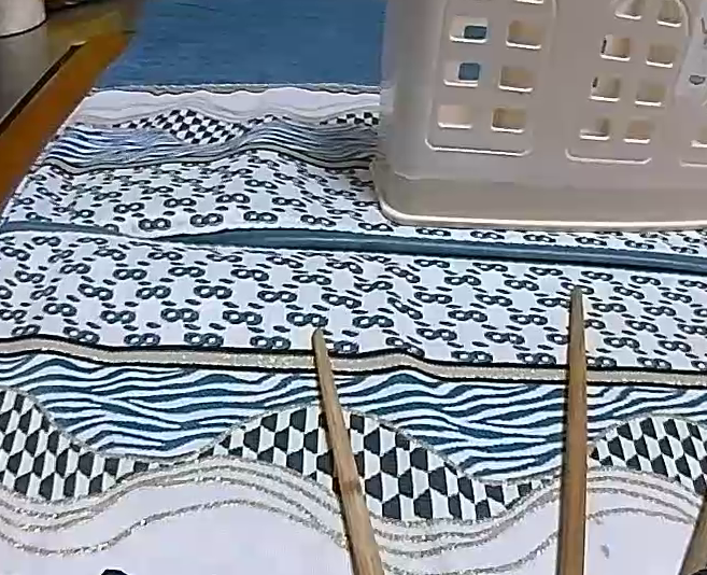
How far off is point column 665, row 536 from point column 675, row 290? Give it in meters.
0.131 m
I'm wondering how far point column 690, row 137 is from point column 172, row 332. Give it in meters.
0.243 m
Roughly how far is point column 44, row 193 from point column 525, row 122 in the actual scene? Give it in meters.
0.234 m
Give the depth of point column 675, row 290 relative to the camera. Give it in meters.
0.279 m
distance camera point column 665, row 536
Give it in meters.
0.187 m
